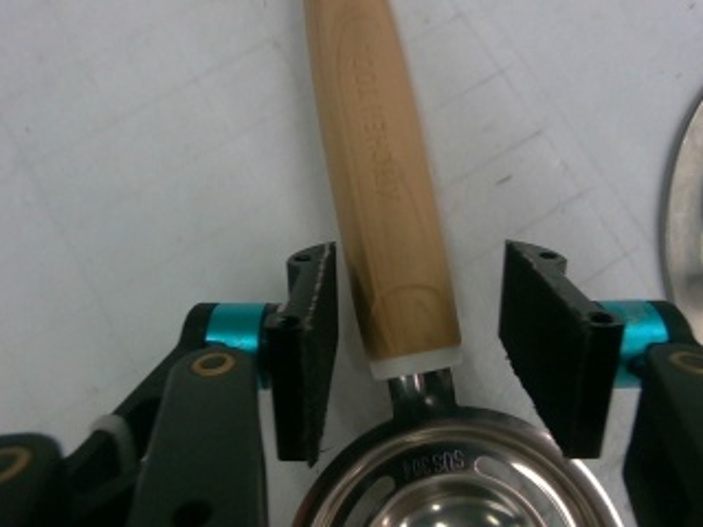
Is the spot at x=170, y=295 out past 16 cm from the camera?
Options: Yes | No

No

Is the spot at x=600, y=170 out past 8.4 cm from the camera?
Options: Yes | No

Yes

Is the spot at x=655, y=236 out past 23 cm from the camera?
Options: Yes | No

No

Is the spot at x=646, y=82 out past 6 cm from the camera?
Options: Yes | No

Yes

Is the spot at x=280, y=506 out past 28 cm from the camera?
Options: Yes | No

No

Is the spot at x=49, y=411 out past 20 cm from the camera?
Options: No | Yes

No

